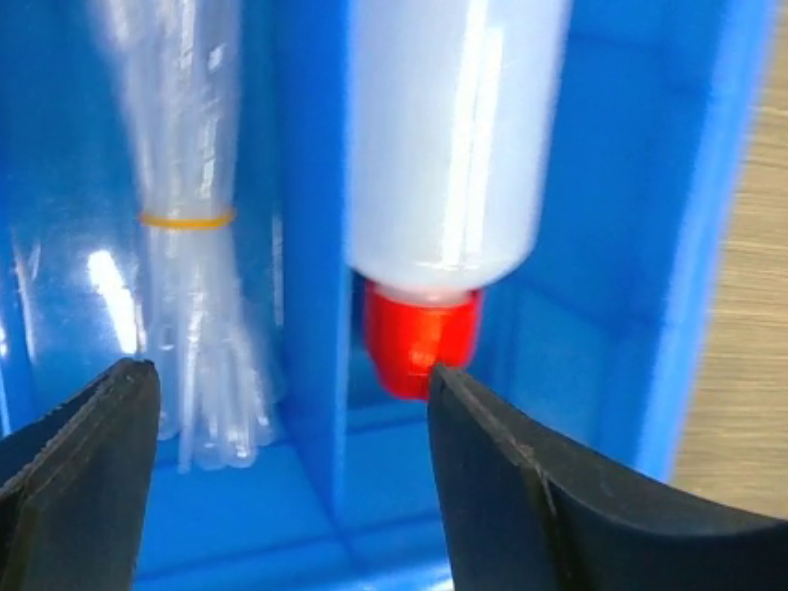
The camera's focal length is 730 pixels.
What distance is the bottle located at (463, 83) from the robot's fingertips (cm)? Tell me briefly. Around 8.1 cm, I'd say.
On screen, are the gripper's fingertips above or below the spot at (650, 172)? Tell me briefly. In the picture, the gripper's fingertips are below the spot at (650, 172).
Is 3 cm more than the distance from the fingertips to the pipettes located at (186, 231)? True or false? False
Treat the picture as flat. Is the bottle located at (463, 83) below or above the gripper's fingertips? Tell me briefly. In the picture, the bottle located at (463, 83) is above the gripper's fingertips.
